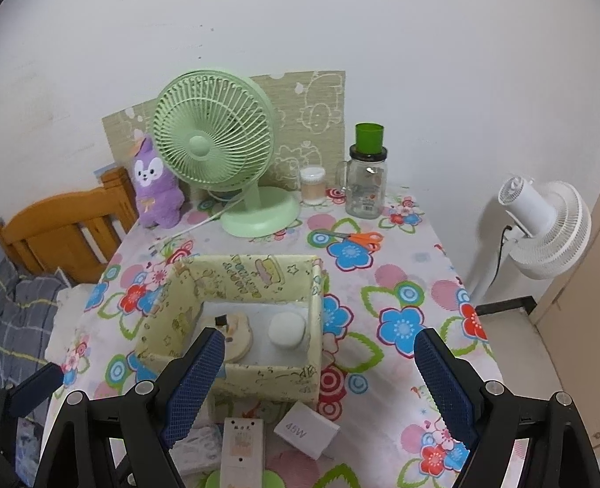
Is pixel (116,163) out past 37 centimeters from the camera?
yes
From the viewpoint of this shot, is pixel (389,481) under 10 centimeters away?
no
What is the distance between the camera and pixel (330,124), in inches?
roughly 22.0 inches
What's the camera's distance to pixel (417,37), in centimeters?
roughly 41.0 centimeters
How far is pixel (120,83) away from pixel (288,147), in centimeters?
roughly 45.3 centimeters
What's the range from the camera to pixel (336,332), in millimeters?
roughly 351 millimeters
